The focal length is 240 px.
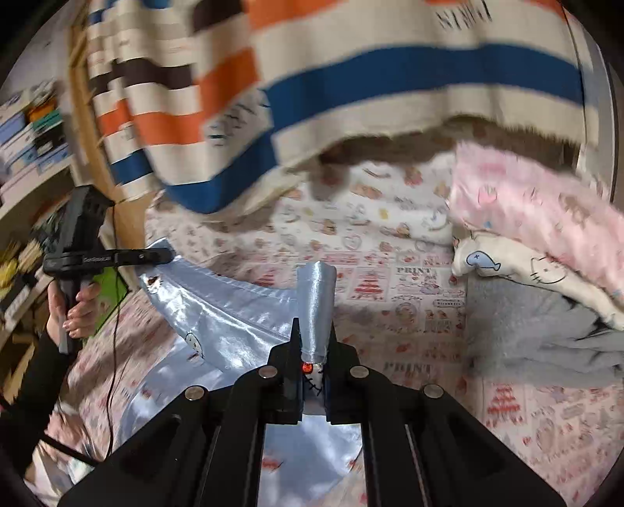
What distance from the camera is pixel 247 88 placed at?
285mm

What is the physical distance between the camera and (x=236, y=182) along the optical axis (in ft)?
1.184

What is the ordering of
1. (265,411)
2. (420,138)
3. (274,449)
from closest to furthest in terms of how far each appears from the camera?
1. (265,411)
2. (274,449)
3. (420,138)

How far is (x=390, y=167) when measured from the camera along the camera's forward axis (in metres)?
0.323

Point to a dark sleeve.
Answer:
(35, 382)

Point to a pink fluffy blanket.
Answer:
[546, 210]

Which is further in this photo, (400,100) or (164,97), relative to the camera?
(164,97)

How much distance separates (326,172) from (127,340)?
0.488 m

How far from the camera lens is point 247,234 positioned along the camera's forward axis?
1.668 feet

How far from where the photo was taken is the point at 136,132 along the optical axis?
1.193ft

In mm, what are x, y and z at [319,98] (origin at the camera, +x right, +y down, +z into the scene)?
(8, -197, 239)

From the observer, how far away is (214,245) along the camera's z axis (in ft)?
1.874

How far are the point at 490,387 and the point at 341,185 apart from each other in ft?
1.126

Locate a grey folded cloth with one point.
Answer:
(546,335)

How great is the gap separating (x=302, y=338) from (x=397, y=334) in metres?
0.203

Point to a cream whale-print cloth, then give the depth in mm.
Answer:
[507, 265], 161 mm

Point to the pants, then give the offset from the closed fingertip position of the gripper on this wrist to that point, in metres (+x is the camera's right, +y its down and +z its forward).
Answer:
(233, 312), offset (-0.056, -0.002, 0.028)

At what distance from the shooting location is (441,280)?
0.308 m

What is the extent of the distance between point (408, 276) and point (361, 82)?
26.9 centimetres

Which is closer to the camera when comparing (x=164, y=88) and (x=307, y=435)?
(x=307, y=435)

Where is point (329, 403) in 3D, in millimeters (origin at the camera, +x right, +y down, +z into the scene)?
(5, 45, 68)

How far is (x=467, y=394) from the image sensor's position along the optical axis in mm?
174
